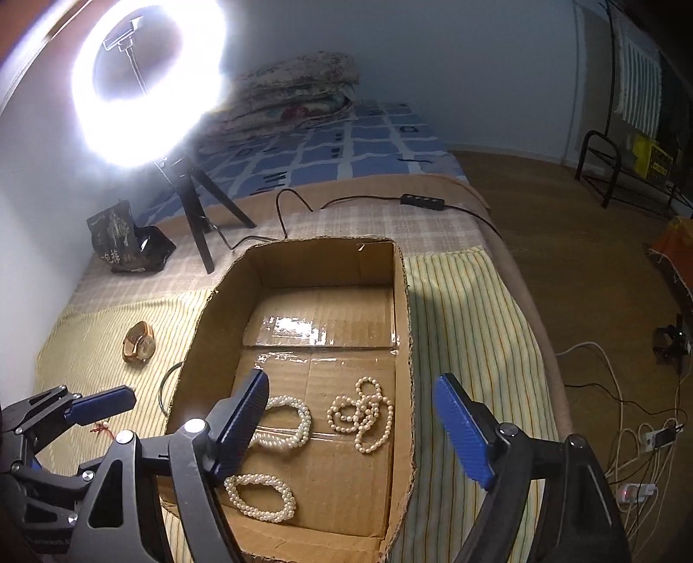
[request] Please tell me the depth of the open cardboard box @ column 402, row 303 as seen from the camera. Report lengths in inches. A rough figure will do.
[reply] 8 inches.
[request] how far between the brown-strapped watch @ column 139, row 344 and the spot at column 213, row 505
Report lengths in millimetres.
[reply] 327 millimetres.
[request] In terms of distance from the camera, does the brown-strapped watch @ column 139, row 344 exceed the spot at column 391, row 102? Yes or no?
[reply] No.
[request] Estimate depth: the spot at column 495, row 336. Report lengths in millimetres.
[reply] 227 millimetres.
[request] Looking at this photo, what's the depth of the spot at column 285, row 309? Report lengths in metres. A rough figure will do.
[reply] 0.28 metres.
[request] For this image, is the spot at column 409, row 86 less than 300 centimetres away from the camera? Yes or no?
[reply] Yes.
